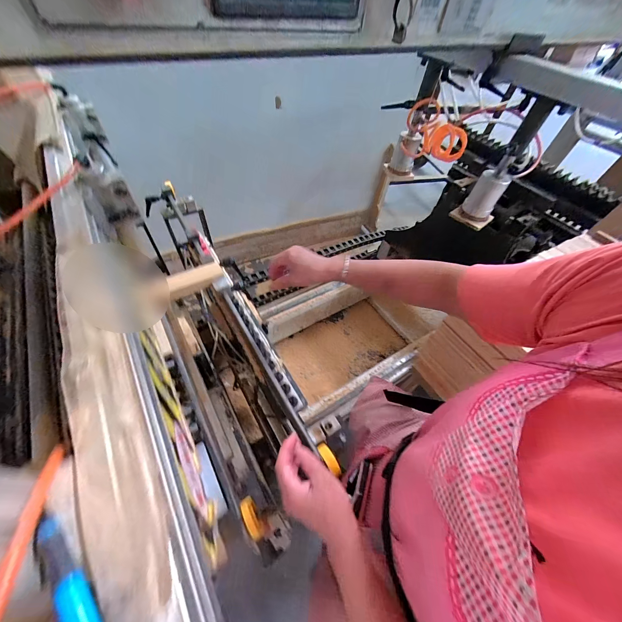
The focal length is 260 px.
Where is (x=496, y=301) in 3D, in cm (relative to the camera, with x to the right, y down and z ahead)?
(24.5, -1.3, 34.8)

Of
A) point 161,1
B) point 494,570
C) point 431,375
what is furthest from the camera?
point 431,375

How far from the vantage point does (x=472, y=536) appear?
16.9 cm

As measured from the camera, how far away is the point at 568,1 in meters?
0.579

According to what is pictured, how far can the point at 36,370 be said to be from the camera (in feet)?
1.126

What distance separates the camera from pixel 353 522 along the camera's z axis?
1.034 ft

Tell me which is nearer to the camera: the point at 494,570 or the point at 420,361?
the point at 494,570

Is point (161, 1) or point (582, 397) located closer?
point (582, 397)

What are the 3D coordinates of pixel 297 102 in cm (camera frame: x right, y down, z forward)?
(-5.3, -79.8, 100.9)

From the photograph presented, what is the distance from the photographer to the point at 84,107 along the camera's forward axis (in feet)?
1.753

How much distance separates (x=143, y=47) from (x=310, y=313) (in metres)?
1.274

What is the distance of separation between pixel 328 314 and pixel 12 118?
1356 millimetres

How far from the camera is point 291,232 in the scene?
189.4cm

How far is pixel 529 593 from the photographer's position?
0.422ft

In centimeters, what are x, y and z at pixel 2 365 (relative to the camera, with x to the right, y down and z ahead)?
(-48.6, 8.6, 41.4)

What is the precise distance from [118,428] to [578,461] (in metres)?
0.315

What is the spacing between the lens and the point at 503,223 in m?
1.162

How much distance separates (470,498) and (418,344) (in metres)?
1.238

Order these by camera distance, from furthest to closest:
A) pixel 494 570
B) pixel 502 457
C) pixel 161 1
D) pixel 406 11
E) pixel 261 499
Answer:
pixel 406 11
pixel 261 499
pixel 161 1
pixel 502 457
pixel 494 570

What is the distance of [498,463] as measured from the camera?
195 mm

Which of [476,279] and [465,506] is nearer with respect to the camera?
[465,506]

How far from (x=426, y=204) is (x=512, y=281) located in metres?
2.441

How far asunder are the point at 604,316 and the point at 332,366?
135.5 centimetres
